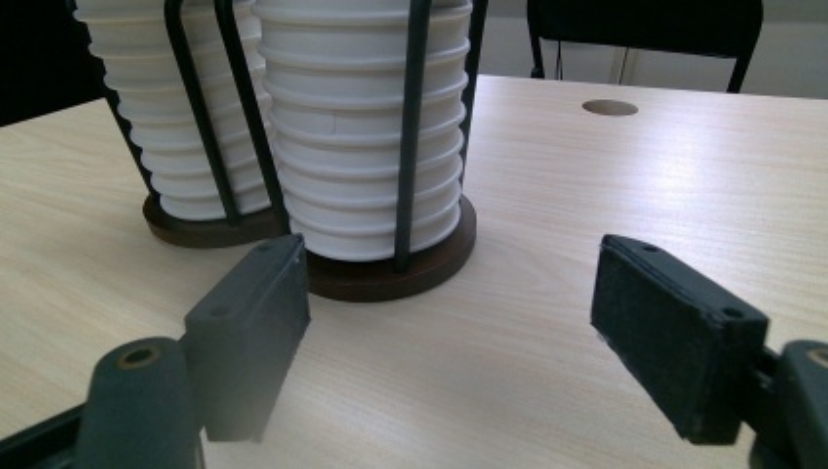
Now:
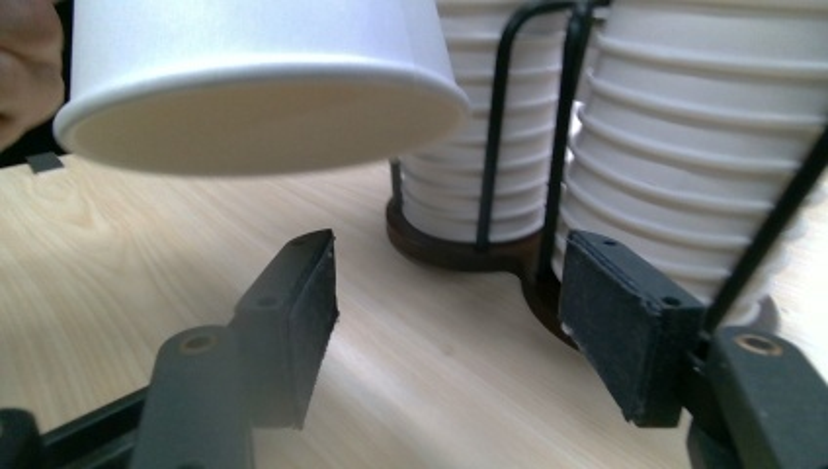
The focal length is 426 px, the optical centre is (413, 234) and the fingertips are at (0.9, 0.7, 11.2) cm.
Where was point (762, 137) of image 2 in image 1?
[373, 78]
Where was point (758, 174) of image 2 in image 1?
[383, 110]
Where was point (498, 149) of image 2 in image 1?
[212, 125]
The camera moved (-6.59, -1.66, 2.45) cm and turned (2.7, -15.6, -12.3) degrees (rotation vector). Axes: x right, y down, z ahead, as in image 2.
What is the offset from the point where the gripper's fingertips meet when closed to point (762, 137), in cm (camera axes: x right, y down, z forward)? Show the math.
Match in image 1: (373, 78)
Lens distortion: small
Without the rotation = (373, 78) rotated by (-2.7, 15.6, 12.3) degrees = (521, 105)
Disparity in x = 521 - 762 = -241 px
Pixels from centre = 521 - 413 = 108 px
Depth = (focal length · move right - pixels from centre · move ahead) / disparity = (426 · (-6.59) - 108 · 2.45) / (-241) = (-2807.34 - 264.6) / (-241) = -3071.94 / (-241) = 12.7 cm
Right of the camera = (x - centre x) · depth / focal length = (762 - 413) · 12.7 / 426 = 10.4 cm
Down from the camera = (y - centre y) · depth / focal length = (137 - 234) · 12.7 / 426 = -2.9 cm
Offset = (right, down, depth) - fingertips = (10.4, -2.9, 12.7) - (0.9, 0.7, 11.2) = (9.5, -3.6, 1.5) cm
Is that point where the fingertips would close? no
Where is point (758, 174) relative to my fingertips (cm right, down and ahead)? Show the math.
Match in image 1: (383, 110)
Lens distortion: small
Without the rotation = (383, 110) rotated by (-2.7, 15.6, 12.3) degrees = (525, 138)
Disparity in x = 525 - 758 = -233 px
Pixels from centre = 525 - 413 = 112 px
Depth = (focal length · move right - pixels from centre · move ahead) / disparity = (426 · (-6.59) - 112 · 2.45) / (-233) = (-2807.34 - 274.4) / (-233) = -3081.74 / (-233) = 13.2 cm
Right of the camera = (x - centre x) · depth / focal length = (758 - 413) · 13.2 / 426 = 10.7 cm
Down from the camera = (y - centre y) · depth / focal length = (174 - 234) · 13.2 / 426 = -1.9 cm
Offset = (right, down, depth) - fingertips = (10.7, -1.9, 13.2) - (0.9, 0.7, 11.2) = (9.8, -2.6, 2.0) cm
Is that point where the fingertips would close? no
